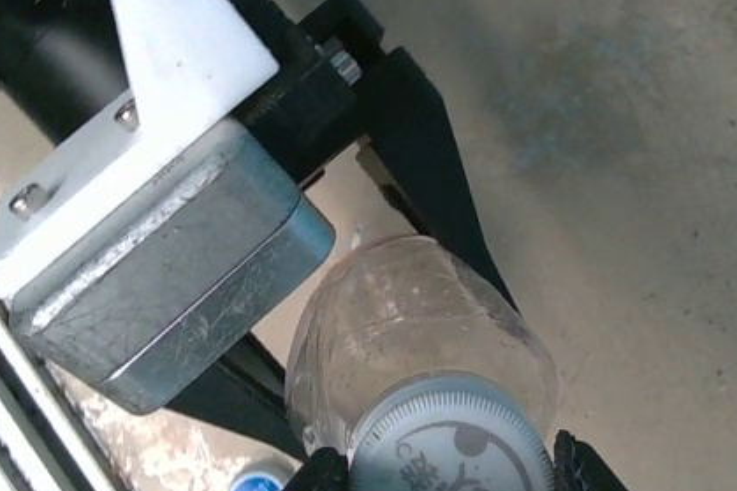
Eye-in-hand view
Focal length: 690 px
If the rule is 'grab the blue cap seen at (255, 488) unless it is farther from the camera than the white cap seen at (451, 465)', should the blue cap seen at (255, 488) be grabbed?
no
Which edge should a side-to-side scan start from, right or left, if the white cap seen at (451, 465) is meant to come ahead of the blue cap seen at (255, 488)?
right
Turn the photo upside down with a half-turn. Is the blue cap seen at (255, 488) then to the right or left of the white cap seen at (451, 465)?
right
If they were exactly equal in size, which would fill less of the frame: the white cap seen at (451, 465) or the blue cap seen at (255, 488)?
the blue cap
